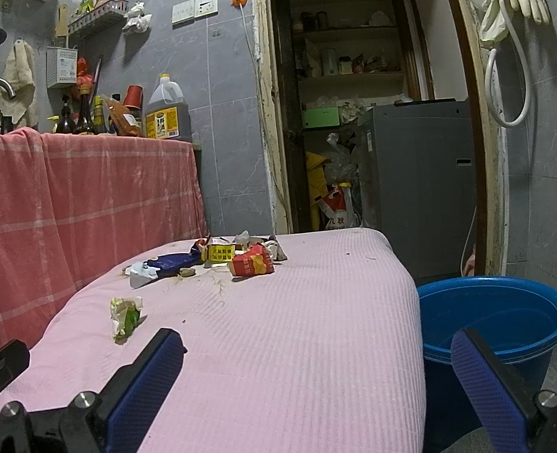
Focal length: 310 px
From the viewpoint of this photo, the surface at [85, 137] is 18 inches away.
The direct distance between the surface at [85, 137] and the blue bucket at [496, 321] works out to 31 inches.
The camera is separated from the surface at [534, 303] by 14 inches.
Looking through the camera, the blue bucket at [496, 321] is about 17 inches away.
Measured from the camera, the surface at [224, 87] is 36 inches away.
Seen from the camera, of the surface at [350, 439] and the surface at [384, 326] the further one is the surface at [384, 326].
